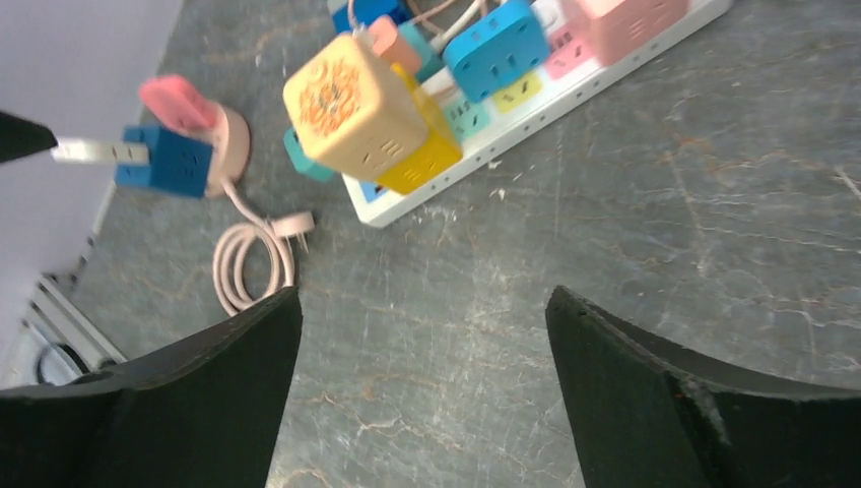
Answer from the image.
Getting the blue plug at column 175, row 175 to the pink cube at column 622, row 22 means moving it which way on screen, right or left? right
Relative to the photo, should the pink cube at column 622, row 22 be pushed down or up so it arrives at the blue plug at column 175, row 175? down
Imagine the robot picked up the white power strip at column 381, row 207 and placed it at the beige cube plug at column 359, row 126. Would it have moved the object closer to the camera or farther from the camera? closer
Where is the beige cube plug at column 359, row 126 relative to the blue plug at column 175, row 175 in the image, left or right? right
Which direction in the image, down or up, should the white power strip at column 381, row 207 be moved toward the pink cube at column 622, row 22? up
